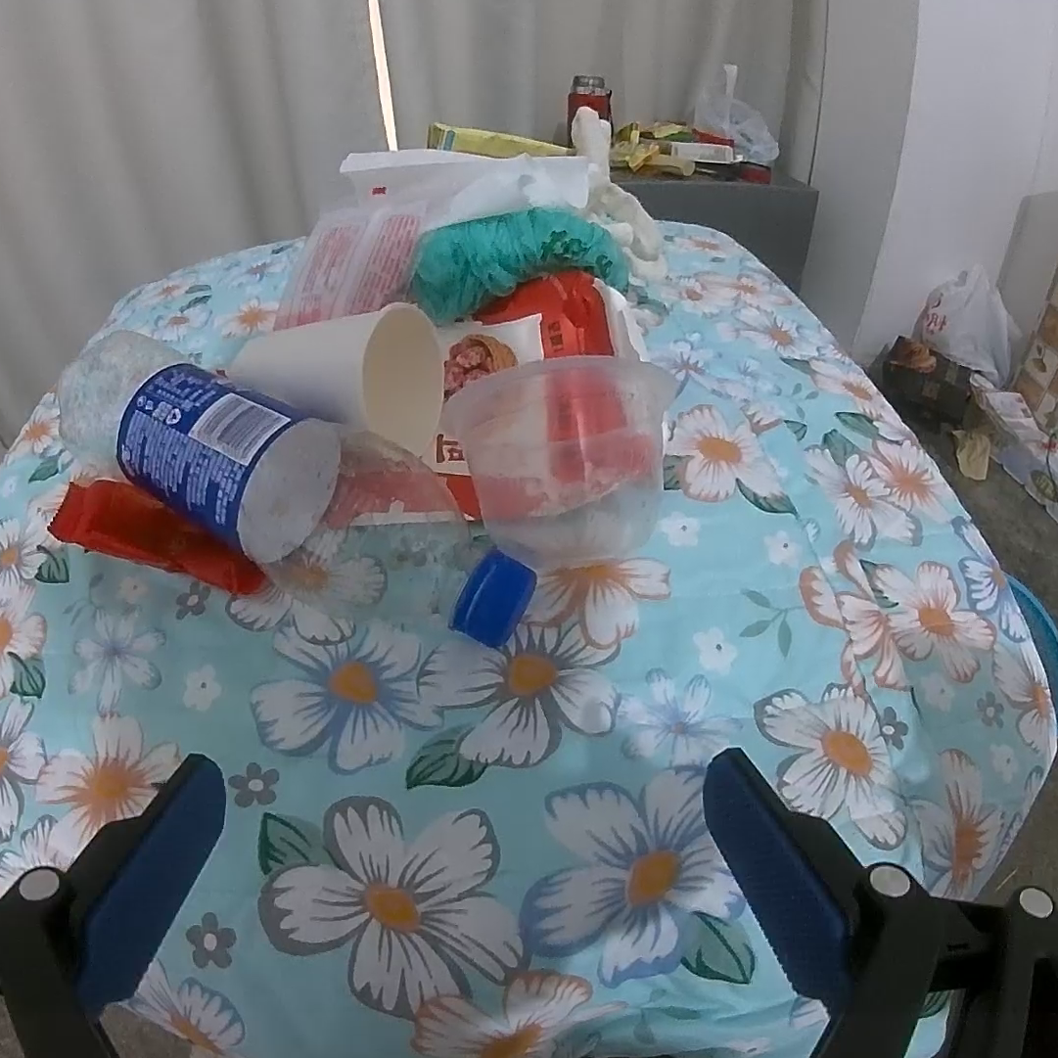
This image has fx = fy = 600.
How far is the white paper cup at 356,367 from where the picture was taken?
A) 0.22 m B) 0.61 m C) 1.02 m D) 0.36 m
A) 0.22 m
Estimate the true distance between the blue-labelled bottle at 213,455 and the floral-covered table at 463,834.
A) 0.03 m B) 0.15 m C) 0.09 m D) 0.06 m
B) 0.15 m
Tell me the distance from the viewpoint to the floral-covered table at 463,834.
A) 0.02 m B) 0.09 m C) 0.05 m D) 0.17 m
D) 0.17 m
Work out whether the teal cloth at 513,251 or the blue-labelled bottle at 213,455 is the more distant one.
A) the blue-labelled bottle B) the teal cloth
B) the teal cloth
